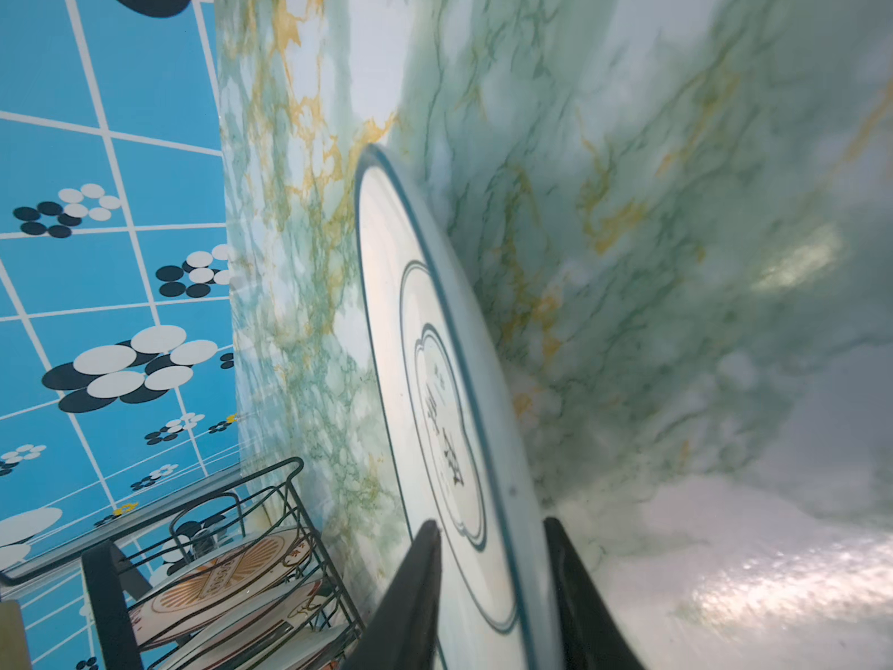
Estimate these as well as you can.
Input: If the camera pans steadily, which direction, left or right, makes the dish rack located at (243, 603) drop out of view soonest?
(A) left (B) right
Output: (B) right
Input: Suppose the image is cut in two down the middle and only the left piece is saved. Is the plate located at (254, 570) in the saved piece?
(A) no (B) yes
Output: (B) yes
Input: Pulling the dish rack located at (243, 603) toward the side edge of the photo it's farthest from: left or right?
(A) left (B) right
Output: (B) right
